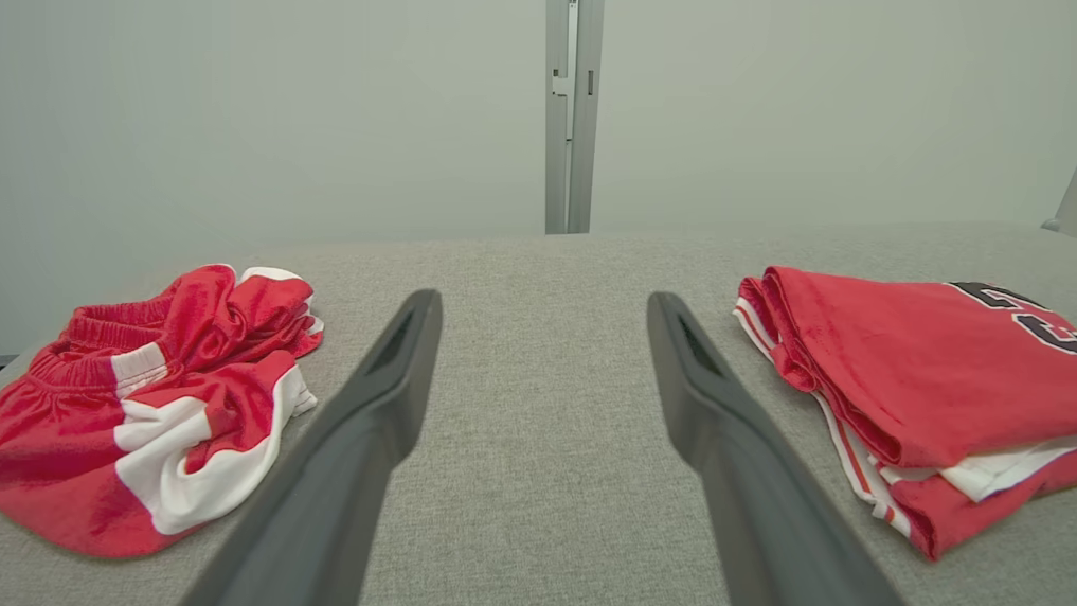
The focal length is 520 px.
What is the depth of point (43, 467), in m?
0.230
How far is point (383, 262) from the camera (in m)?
0.477
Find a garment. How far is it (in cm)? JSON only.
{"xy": [126, 448], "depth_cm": 23.2}
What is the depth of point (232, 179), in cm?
78.3
